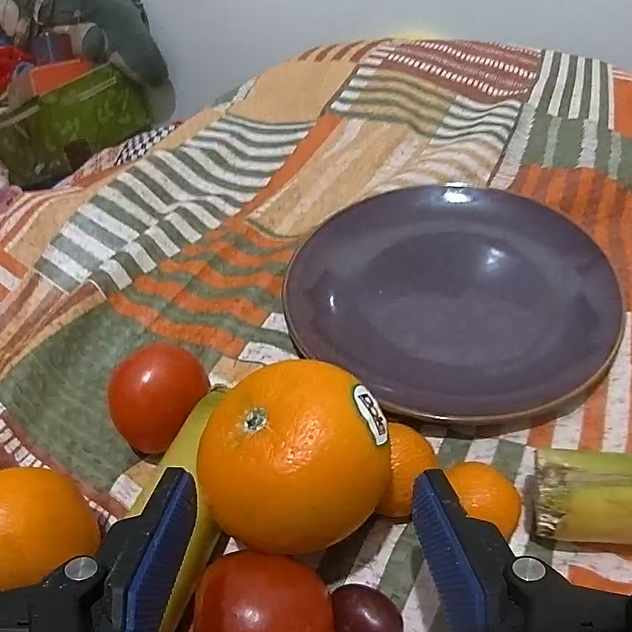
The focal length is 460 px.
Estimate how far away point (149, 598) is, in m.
0.076
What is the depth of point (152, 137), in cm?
82.6
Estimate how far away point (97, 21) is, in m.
1.060
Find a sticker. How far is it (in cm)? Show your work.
Location: (366, 400)
Edge pixels: (356, 385), (386, 442)
Size in pixels = √((386 - 356)² + (442 - 385)²) = 64 px
Physical size ≈ 1.9 cm
Distance = focal length · physical size / size in pixels = 460 · 1.9 / 64 = 13.7 cm
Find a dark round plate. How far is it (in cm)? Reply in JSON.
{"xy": [464, 303], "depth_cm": 24.0}
